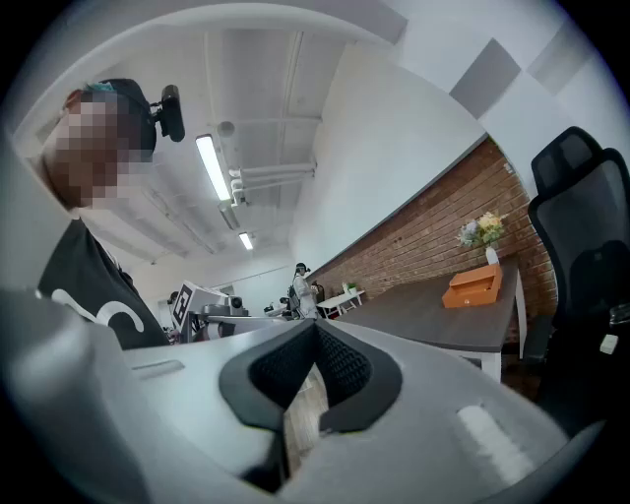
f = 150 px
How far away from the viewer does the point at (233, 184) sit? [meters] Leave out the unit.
1.87

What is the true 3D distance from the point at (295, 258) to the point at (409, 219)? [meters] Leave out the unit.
4.08

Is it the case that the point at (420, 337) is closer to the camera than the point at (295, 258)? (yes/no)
yes

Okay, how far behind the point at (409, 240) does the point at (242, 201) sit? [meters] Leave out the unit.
1.09

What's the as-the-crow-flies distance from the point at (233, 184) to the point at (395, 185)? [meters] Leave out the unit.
2.01

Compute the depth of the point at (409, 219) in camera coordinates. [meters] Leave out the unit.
1.19

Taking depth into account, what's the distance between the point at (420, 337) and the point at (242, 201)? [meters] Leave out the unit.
2.76

